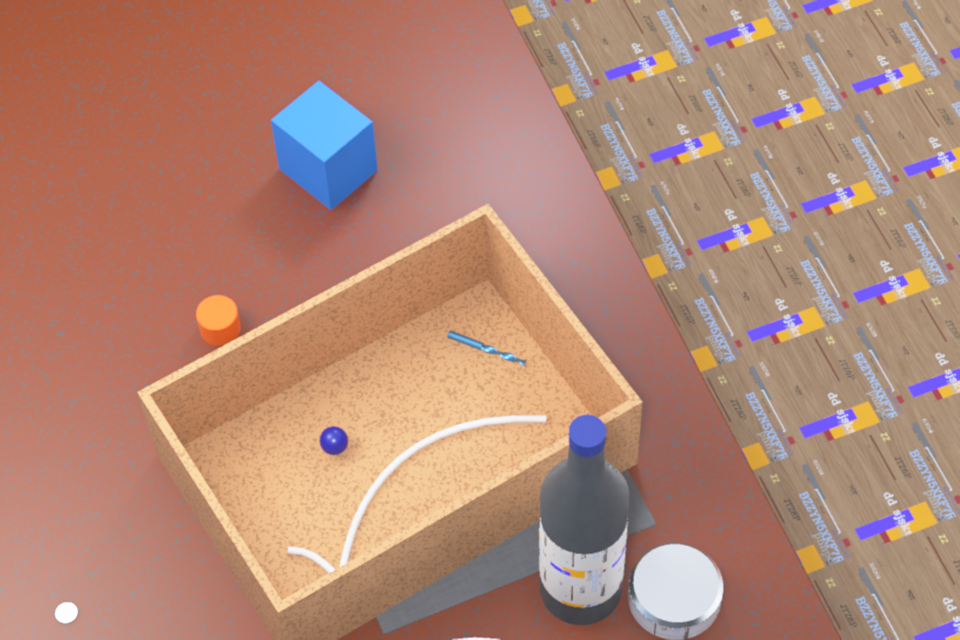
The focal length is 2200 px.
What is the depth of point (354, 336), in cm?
213.8
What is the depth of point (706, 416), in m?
2.12
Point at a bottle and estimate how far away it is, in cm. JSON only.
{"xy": [583, 529], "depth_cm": 184.5}
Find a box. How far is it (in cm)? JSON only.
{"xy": [324, 144], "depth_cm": 219.2}
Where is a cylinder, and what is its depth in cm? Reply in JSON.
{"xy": [218, 320], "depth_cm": 215.1}
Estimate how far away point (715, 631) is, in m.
2.00
